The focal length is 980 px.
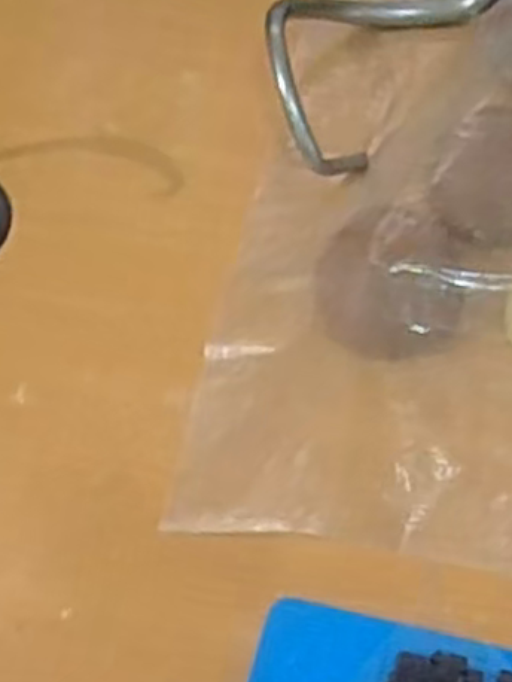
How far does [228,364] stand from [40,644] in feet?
0.69

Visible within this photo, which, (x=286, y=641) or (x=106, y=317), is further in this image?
(x=106, y=317)

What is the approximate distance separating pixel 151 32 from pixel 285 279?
309 millimetres

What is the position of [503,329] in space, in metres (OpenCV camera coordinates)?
(0.158, -0.007, 0.620)

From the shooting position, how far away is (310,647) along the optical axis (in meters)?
0.56

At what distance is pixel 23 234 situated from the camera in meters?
0.74

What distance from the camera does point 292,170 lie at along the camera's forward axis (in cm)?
74.0

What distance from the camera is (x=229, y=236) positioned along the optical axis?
0.72 m

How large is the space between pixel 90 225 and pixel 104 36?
0.700 feet

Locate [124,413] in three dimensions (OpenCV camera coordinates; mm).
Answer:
(-86, 49, 657)

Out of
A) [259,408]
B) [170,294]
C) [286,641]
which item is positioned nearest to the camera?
[286,641]

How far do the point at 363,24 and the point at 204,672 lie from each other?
0.52 m

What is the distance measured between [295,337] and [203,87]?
0.28m

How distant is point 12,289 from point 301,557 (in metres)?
0.29

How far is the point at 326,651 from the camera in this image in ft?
1.85

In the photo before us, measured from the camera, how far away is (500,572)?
568mm

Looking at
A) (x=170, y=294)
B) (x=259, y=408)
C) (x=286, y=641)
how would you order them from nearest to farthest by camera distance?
(x=286, y=641), (x=259, y=408), (x=170, y=294)

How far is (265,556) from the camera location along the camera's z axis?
0.57m

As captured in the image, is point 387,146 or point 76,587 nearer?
point 76,587

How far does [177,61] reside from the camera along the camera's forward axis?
0.85 meters

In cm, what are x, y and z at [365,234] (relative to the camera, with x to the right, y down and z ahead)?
(7.3, -7.0, 66.1)

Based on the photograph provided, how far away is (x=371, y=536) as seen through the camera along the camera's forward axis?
575 millimetres

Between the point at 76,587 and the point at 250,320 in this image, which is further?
the point at 250,320
